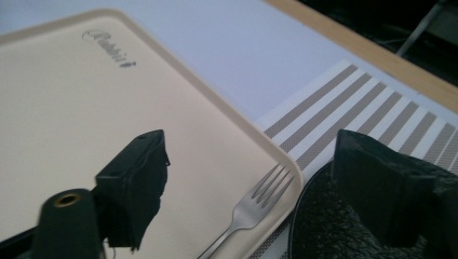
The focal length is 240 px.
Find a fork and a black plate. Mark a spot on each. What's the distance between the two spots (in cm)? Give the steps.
Fork: at (255, 205), depth ~ 20.5 cm
Black plate: at (329, 234), depth ~ 18.6 cm
Gap in the image plane ~ 6.0 cm
Depth gap = 20.5 - 18.6 = 1.9 cm
Total distance = sqrt(gap in the image plane**2 + depth gap**2) = sqrt(6.0**2 + 1.9**2) = 6.3 cm
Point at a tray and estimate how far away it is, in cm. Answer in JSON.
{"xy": [97, 87], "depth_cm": 26.7}
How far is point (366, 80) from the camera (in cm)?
32.3
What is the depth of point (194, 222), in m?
0.19
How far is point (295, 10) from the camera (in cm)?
42.8
